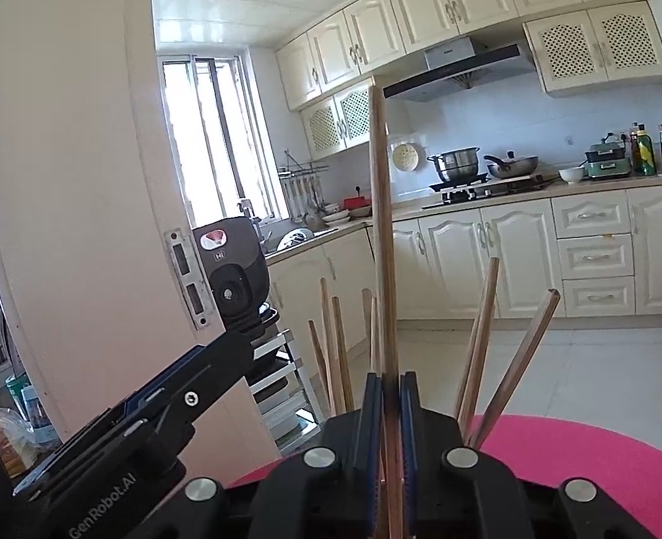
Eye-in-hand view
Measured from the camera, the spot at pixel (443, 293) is 2.33 m away.
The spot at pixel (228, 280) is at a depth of 0.97 m.
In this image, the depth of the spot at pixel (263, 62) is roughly 2.71 m.
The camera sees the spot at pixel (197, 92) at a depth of 2.51 m.
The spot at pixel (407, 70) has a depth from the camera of 2.33 m.
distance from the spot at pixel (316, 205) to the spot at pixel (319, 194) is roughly 0.11 m
